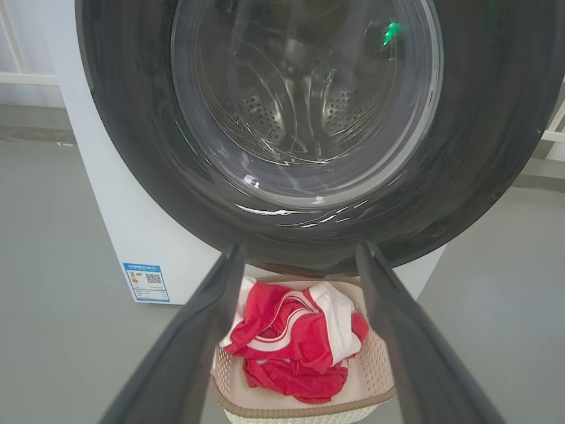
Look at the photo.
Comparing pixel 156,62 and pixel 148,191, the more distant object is pixel 148,191.
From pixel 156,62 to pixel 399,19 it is 284 mm.
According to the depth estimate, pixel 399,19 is 305 mm from the camera.
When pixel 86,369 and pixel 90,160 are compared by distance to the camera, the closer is pixel 90,160.
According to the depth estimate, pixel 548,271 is 748 mm from the camera.
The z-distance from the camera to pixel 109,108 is 328 mm.
